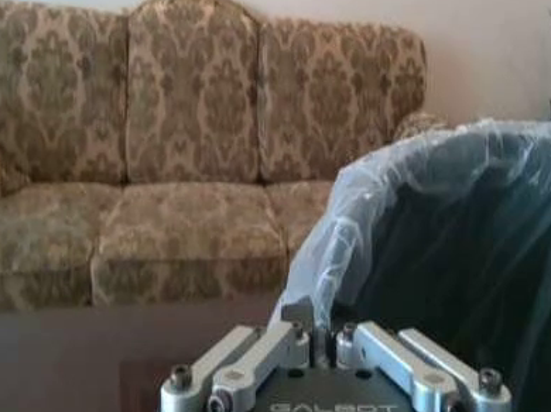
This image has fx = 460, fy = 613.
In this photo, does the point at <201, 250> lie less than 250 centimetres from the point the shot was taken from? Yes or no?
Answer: Yes.
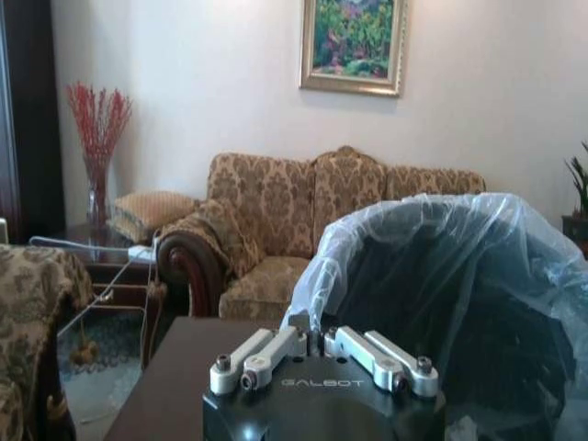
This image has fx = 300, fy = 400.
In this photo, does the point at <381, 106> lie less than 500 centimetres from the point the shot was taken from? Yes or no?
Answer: Yes.
